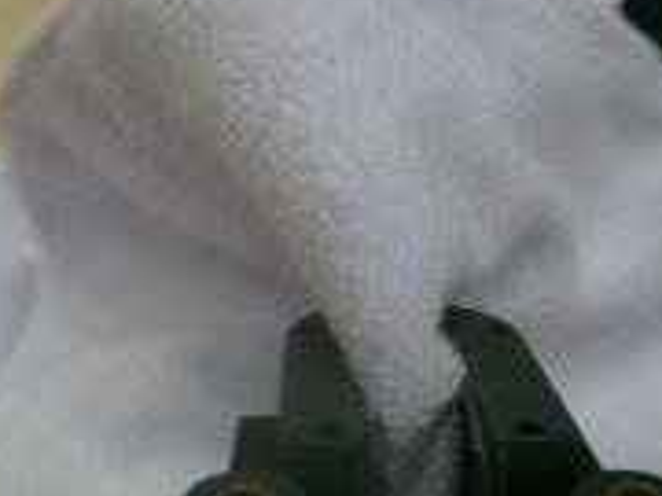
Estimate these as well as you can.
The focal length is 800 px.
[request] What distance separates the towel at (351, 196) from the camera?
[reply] 88 mm
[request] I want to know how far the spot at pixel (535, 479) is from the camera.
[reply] 72 mm
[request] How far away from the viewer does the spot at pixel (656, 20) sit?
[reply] 132 mm
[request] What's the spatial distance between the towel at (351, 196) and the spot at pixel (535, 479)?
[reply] 35 mm
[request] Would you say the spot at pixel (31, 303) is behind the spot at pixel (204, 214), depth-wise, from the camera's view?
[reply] yes
